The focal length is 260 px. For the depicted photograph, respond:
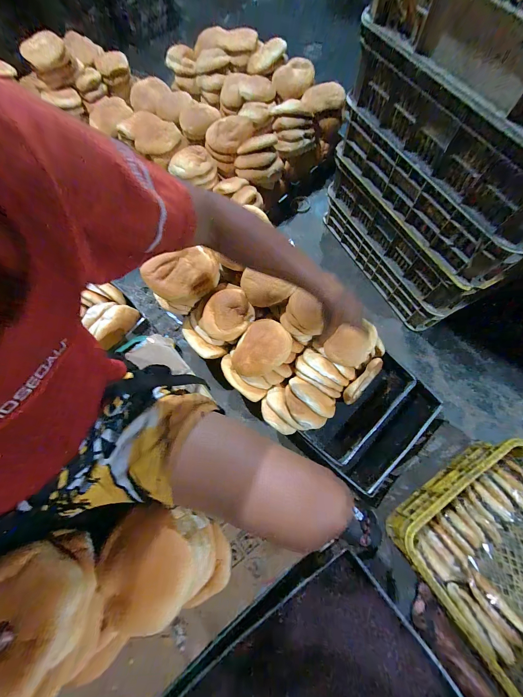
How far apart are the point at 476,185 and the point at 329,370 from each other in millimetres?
510

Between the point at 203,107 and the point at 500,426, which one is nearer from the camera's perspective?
the point at 500,426

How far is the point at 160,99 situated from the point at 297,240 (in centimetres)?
81.9

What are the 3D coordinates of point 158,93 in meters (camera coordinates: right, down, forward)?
(-0.431, -1.067, 1.090)

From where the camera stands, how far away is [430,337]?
92.3 cm

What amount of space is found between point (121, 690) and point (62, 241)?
0.677 metres

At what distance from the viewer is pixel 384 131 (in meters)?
0.661

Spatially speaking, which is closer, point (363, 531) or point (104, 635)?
point (104, 635)

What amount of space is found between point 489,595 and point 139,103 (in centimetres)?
199.3

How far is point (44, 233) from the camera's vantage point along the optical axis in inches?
6.45

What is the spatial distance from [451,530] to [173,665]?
0.673 metres

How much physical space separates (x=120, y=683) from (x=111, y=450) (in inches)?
15.82

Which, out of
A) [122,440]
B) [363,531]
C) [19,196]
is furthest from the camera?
[363,531]

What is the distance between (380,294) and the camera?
964 millimetres

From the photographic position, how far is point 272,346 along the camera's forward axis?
709 millimetres

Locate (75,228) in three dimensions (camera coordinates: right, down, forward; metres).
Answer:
(-0.128, -0.082, 0.179)

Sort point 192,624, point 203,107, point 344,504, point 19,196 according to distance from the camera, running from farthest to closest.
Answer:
point 203,107 → point 192,624 → point 344,504 → point 19,196

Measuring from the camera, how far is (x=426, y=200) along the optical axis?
25.39 inches

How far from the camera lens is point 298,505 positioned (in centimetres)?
33.3

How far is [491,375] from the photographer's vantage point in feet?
2.882

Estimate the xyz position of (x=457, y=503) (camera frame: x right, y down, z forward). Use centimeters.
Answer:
(52.1, 41.1, 69.2)

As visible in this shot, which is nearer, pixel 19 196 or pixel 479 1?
pixel 19 196

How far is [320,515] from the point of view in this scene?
1.062 ft
